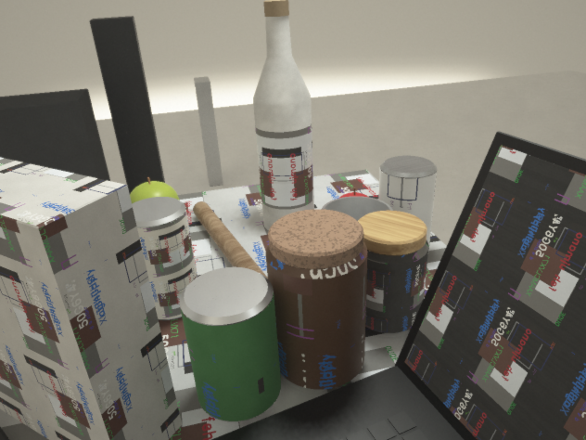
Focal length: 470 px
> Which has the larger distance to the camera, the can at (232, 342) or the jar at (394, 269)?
jar
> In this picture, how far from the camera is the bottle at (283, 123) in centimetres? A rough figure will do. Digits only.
60
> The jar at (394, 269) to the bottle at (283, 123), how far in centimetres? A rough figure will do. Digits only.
26
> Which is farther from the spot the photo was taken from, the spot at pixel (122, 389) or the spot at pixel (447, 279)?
spot at pixel (447, 279)
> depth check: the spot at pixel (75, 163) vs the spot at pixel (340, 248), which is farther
spot at pixel (75, 163)
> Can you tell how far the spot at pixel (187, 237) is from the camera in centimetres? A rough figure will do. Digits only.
50
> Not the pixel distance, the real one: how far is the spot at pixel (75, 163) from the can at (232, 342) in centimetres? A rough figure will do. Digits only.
150
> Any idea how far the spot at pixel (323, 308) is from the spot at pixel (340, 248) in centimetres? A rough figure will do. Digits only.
5
